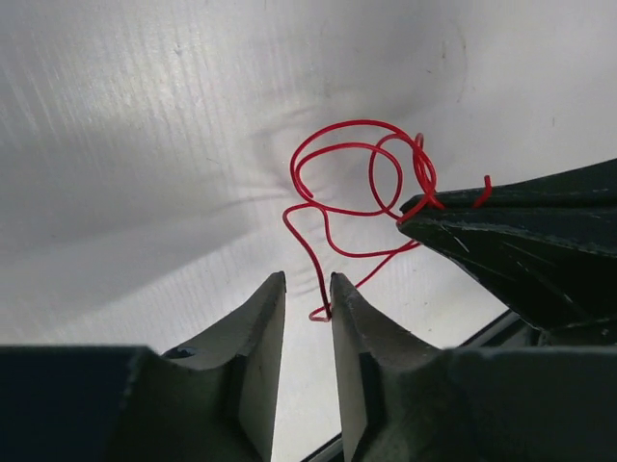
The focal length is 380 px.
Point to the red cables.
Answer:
(323, 310)

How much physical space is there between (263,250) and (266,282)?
0.048 m

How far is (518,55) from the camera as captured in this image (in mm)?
232

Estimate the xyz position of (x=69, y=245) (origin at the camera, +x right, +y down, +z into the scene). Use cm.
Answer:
(-8.4, 0.3, 13.1)

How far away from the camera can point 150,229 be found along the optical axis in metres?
0.145

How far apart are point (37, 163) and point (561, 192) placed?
0.585 feet

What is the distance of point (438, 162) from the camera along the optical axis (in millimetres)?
225

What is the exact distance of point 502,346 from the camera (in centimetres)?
36.8

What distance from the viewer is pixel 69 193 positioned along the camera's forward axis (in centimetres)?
12.5

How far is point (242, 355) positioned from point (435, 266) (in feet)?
0.711

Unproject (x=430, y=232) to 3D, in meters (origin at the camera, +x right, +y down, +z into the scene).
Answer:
(0.049, -0.002, 0.156)

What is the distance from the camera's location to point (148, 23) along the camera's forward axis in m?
0.121

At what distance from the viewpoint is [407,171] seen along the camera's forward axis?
0.701 ft

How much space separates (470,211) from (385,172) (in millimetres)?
65

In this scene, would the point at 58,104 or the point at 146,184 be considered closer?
the point at 58,104

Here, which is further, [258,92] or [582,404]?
[258,92]

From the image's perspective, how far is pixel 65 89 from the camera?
115 millimetres

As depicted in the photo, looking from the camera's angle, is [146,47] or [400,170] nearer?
[146,47]
